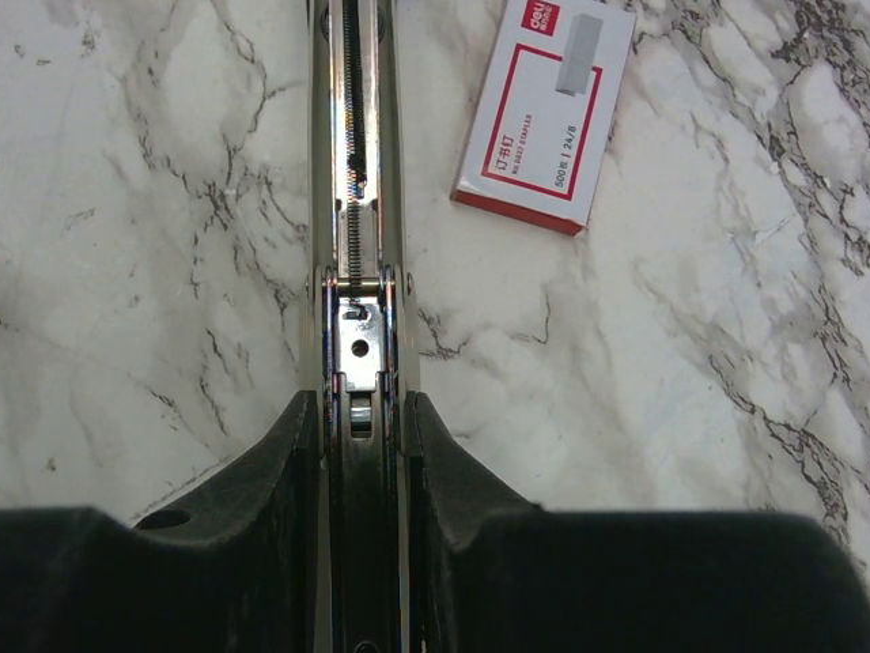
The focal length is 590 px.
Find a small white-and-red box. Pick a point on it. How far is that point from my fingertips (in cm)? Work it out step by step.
Where the fingertips would meet: at (368, 405), depth ≈ 14.9 cm
Small white-and-red box: at (540, 129), depth ≈ 17.0 cm
Ahead = object depth − fingertip depth = 17.0 − 14.9 = 2.1 cm
Right of the fingertips ≈ 4.9 cm
Down from the fingertips ≈ -7.7 cm
Total distance = √(ahead² + right² + down²) = √(2.1² + 4.9² + (-7.7)²) = 9.4 cm
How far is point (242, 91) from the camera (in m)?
0.18
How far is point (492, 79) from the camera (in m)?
0.17
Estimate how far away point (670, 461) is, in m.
0.17
